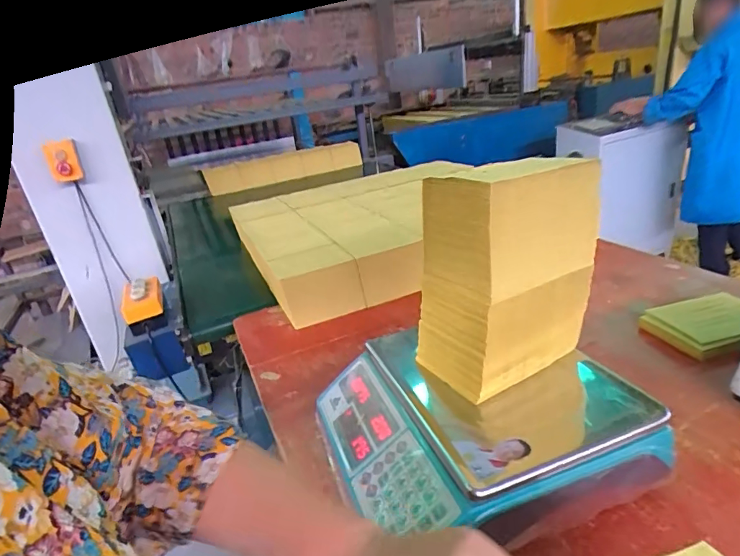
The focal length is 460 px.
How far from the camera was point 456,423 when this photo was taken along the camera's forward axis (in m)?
0.488

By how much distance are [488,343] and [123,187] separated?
4.254 feet

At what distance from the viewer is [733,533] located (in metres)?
0.442

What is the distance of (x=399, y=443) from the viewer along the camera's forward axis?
505 mm

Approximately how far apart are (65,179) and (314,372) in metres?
0.986

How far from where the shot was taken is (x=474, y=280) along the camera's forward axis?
48.1 cm

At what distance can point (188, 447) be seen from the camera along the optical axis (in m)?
0.337

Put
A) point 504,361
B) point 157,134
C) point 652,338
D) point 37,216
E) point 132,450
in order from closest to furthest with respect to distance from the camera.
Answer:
point 132,450 < point 504,361 < point 652,338 < point 37,216 < point 157,134

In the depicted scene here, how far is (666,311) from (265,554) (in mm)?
757

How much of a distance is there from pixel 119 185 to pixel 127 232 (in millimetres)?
144

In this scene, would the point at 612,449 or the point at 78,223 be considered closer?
the point at 612,449

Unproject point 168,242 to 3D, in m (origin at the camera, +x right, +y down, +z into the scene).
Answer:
(-0.683, -0.121, 1.552)

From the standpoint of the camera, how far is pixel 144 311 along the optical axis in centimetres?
91.5

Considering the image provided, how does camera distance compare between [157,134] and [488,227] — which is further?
[157,134]

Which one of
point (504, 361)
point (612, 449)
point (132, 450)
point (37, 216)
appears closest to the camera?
point (132, 450)

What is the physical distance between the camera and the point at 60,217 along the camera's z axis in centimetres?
135.3

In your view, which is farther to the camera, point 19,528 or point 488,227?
point 488,227

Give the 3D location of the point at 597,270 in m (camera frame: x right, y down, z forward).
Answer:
(0.487, -0.016, 0.980)

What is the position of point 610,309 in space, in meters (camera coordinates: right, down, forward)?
(0.451, 0.059, 0.862)

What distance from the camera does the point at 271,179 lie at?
1.981 meters

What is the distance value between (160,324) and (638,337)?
0.889 m

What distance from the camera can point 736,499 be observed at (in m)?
0.473

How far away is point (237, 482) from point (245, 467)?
1.2 cm
